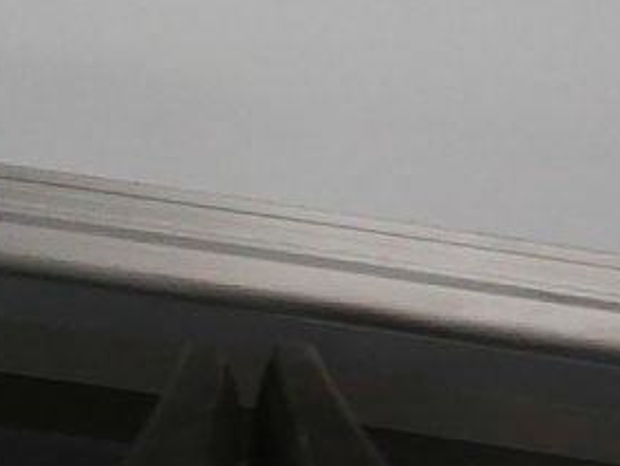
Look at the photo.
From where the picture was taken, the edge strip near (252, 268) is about 217 millimetres away.
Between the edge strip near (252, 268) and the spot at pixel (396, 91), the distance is 46 millimetres.
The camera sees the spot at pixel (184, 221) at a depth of 217 millimetres.
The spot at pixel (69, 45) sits 215 millimetres from the camera.
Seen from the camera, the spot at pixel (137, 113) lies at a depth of 216 millimetres.
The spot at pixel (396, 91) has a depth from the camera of 218 millimetres.
